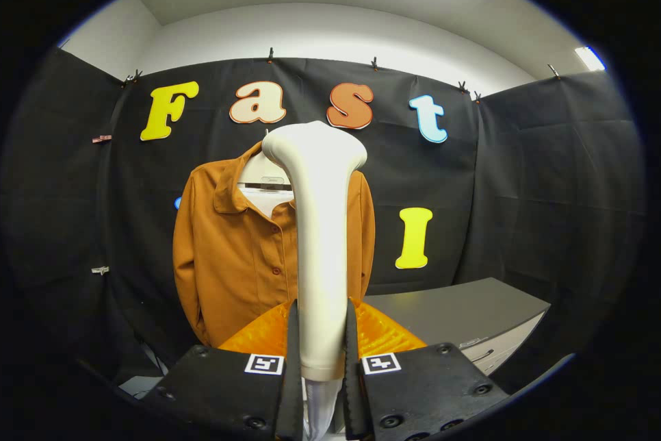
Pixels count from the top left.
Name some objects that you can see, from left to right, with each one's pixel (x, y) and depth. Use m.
yellow letter: [169, 101], 0.758 m
brown button-up shirt: [233, 262], 0.413 m
white clothes hanger: [258, 172], 0.450 m
yellow letter: [261, 101], 0.834 m
yellow letter: [415, 220], 0.933 m

